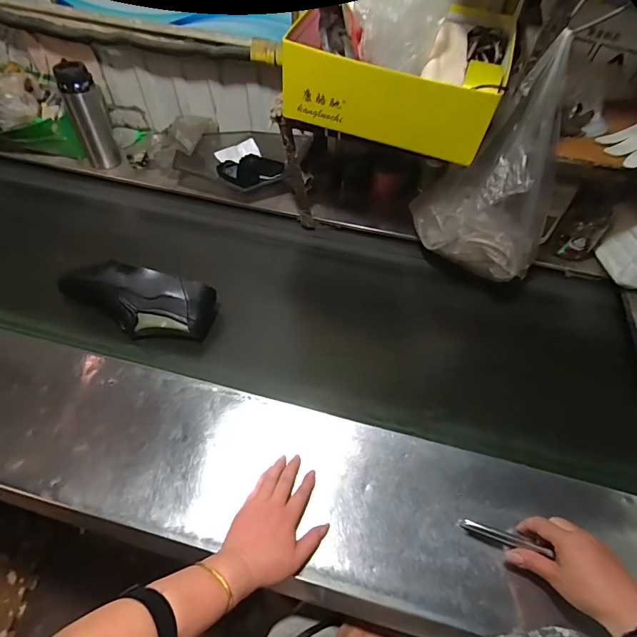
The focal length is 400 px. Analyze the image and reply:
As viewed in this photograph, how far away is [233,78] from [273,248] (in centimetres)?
44.6

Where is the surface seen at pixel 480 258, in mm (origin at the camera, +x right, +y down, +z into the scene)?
(304, -112, 755)

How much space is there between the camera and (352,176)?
1022 mm

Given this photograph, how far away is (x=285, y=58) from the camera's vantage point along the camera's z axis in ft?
2.053

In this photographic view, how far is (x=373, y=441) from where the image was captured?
2.016 ft

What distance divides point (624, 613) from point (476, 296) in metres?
0.581

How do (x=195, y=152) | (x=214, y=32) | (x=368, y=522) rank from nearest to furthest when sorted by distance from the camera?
(x=368, y=522)
(x=214, y=32)
(x=195, y=152)

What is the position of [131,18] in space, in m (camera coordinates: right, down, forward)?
(-0.434, -0.697, 0.931)

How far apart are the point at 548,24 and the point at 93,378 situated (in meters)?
0.839

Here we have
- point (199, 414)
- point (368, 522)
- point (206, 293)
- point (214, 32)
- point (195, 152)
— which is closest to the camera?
point (368, 522)

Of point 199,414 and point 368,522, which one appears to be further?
point 199,414

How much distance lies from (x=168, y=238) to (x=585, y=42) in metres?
0.938

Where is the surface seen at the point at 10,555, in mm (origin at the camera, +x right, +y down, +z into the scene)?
(-898, 692, 1168)

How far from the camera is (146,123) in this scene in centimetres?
113.7

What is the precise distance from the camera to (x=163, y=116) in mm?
1105

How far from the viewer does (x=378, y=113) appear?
0.638 metres

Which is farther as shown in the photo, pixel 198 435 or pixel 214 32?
pixel 214 32

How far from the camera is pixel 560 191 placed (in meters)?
0.837

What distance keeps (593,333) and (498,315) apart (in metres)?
0.194

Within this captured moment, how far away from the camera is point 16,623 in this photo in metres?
1.106

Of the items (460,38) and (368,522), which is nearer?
(368,522)

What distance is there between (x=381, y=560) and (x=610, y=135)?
0.771 meters

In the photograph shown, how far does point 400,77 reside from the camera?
1.949ft
